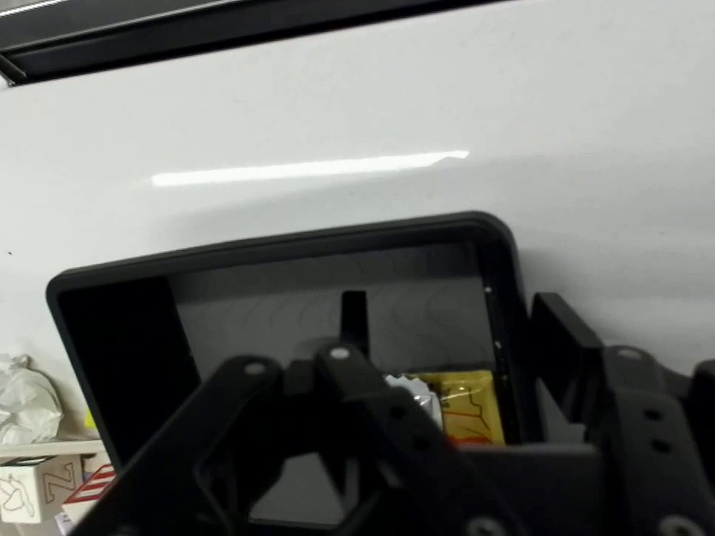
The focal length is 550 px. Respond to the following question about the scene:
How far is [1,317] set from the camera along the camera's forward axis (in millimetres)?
296

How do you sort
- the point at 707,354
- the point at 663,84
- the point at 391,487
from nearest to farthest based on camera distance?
the point at 391,487, the point at 663,84, the point at 707,354

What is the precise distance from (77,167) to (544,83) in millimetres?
198

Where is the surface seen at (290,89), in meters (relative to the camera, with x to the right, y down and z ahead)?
(-0.025, -0.066, 0.201)

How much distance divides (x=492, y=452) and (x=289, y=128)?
14.8cm

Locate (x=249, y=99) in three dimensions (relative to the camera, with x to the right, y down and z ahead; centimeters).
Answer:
(-4.1, -6.4, 20.8)

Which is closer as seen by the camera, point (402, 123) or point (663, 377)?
point (663, 377)

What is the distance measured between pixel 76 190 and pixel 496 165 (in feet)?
0.61

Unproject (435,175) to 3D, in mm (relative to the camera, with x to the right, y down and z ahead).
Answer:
(28, -33, 196)

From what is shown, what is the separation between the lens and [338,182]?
0.21m

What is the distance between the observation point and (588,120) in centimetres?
17.5

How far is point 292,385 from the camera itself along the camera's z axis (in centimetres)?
12.0

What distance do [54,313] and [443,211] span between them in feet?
0.47

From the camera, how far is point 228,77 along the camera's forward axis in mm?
207

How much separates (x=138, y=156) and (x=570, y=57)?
0.564 feet

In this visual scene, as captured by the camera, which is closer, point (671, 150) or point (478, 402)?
point (671, 150)

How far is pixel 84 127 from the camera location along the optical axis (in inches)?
9.27

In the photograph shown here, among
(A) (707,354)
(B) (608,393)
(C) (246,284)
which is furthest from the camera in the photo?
(C) (246,284)

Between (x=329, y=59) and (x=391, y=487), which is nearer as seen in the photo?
(x=391, y=487)

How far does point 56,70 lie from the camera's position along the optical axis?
292mm

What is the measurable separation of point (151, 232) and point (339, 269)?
0.297ft

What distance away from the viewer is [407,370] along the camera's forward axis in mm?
224

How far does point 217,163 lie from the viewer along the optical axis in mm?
222
